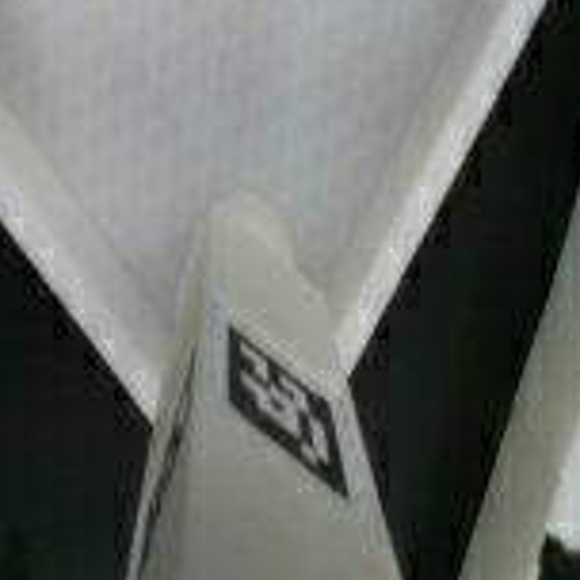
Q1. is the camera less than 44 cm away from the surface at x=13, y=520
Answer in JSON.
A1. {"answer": true}

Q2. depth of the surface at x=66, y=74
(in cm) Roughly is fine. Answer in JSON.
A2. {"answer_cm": 16}

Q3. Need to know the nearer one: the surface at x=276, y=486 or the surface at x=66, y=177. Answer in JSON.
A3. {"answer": "surface at x=276, y=486"}

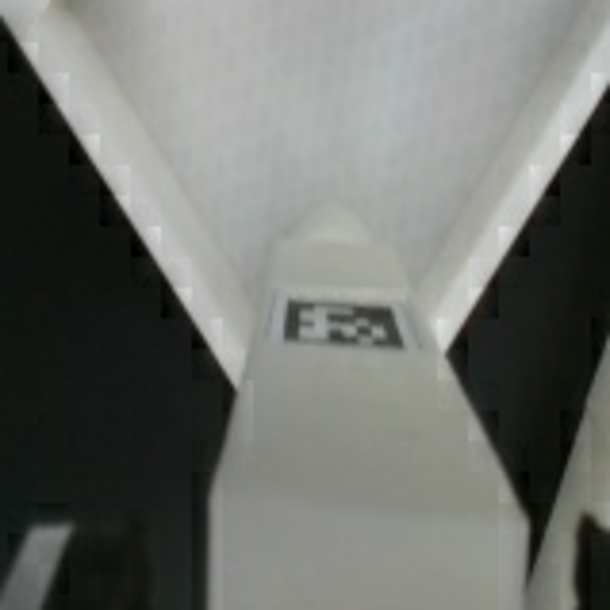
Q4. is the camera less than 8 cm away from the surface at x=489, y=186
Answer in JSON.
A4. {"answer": false}

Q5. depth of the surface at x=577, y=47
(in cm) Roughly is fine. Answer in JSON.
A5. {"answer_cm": 16}

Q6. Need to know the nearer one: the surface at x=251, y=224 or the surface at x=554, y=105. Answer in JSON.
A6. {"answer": "surface at x=554, y=105"}

